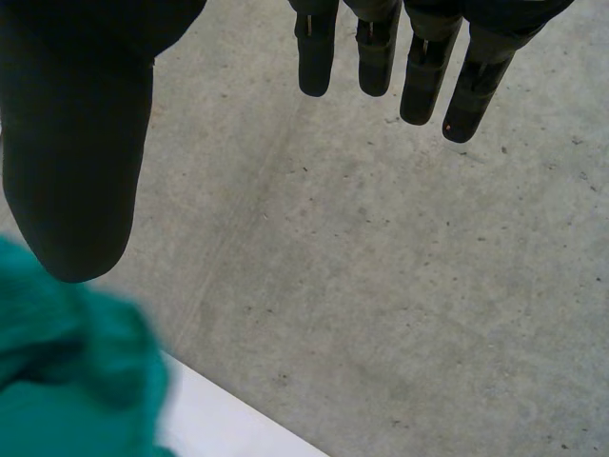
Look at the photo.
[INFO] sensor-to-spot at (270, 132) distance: 70.1cm.
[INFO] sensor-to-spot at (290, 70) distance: 70.0cm.
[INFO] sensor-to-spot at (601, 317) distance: 57.1cm.
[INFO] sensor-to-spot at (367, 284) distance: 64.9cm.
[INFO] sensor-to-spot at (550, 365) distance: 58.4cm.
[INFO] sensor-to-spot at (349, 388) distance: 64.4cm.
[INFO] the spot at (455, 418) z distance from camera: 60.8cm.
